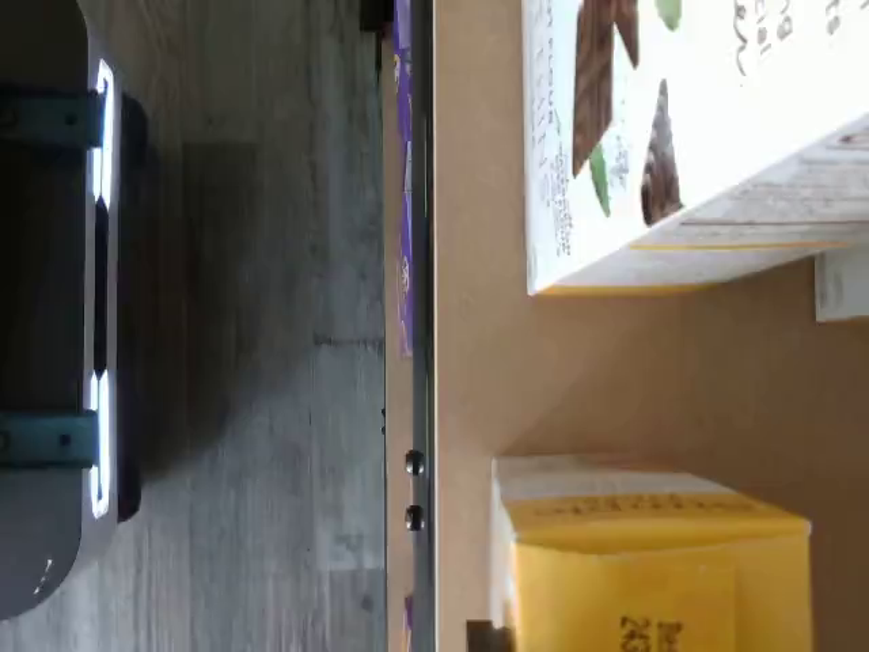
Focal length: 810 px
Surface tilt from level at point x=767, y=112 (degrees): 88
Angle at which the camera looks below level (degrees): 84
